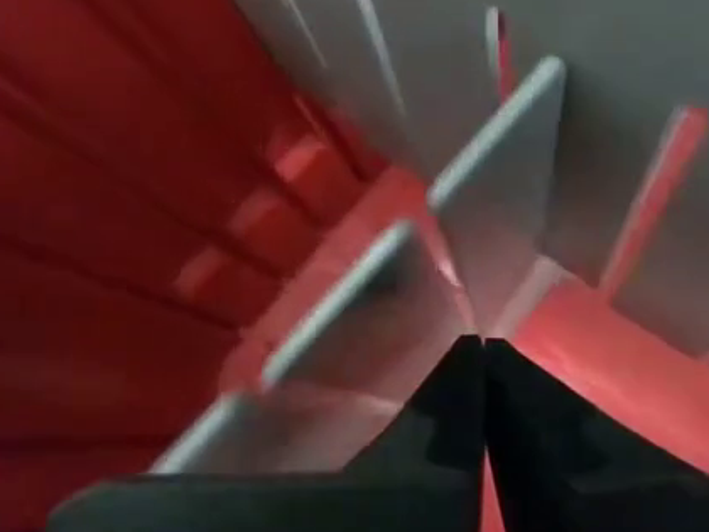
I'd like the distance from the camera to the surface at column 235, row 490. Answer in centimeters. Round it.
Roughly 4 cm

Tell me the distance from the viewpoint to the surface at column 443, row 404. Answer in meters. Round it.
Roughly 0.07 m

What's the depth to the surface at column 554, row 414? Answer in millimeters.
Roughly 69 mm

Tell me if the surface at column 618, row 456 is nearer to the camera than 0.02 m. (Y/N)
N

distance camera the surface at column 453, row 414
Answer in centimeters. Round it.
Roughly 7 cm

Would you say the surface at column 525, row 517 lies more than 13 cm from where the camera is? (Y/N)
N

